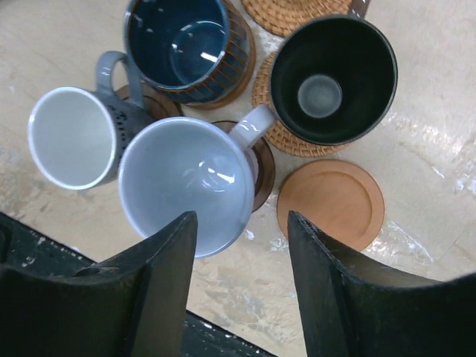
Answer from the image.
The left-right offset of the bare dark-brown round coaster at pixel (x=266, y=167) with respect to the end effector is 2.1cm to the right.
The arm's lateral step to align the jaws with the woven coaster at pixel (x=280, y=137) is 3.2cm to the right.
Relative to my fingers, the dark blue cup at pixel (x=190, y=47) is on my left.
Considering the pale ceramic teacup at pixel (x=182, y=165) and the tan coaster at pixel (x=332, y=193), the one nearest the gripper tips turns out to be the pale ceramic teacup.
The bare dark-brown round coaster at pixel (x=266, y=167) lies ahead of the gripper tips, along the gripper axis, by 9.2cm.
